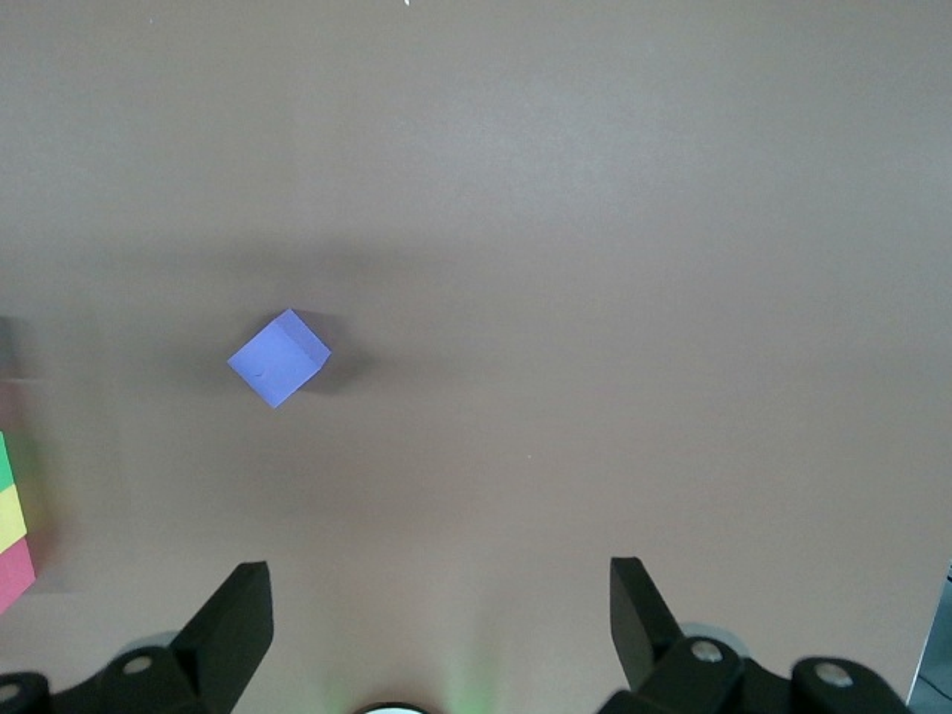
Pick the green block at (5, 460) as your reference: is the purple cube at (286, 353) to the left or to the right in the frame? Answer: right
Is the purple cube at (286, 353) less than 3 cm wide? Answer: nope
